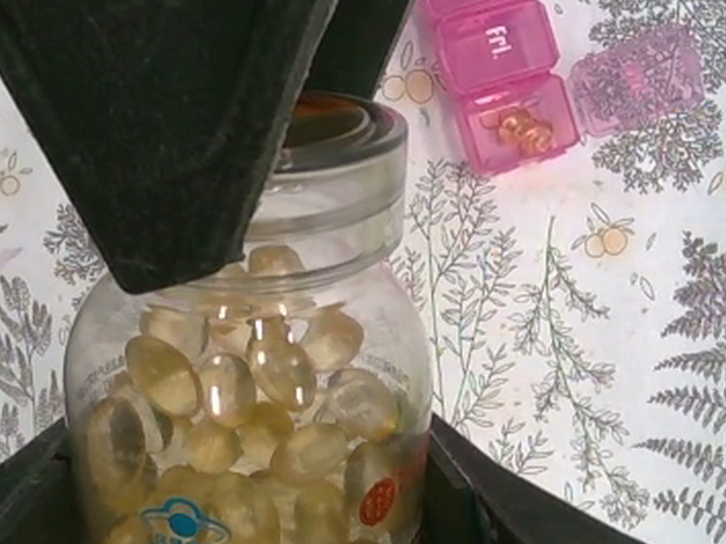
Query: What's the distance from my viewpoint to the spot at x=254, y=340 (mm)?
Result: About 93 mm.
Query: what is distance of the pink pill organiser at x=502, y=37 to the camera
Measure in mm.
Result: About 297 mm.
Query: Nearer to camera: the spot at x=180, y=95, or the spot at x=571, y=418?
Result: The spot at x=180, y=95.
Query: Along the viewing direction, how far away is the spot at x=585, y=225 (mm)?
Result: About 319 mm.
Query: please estimate depth for the spot at x=661, y=70
Measure in mm.
Result: About 326 mm.
Query: Give me the range from the camera to the spot at x=590, y=262. Measure in mm.
Result: About 318 mm.
Query: Tell me if the spot at x=9, y=29 is beyond 40 mm from the camera. Yes or no?
Result: Yes.
